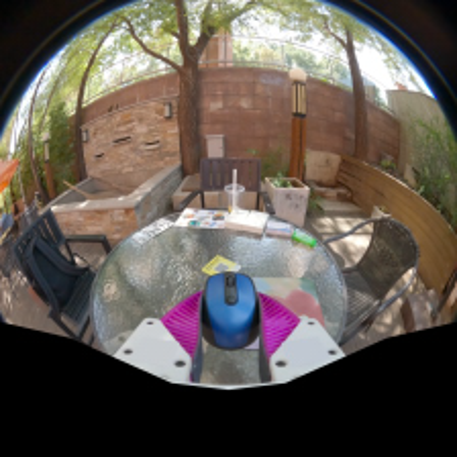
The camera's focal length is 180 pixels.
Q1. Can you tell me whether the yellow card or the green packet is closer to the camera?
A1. The yellow card and the green packet differ in depth, and the closer of them is the yellow card.

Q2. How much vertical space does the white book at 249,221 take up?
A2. As it sits, the white book at 249,221 is 2.8 centimeters tall.

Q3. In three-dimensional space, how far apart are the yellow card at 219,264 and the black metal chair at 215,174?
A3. The estimated distance from the black metal chair at 215,174 to the yellow card at 219,264 is 99.9 centimeters.

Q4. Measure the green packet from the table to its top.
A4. In this pose, the height of the green packet is 1.7 centimeters.

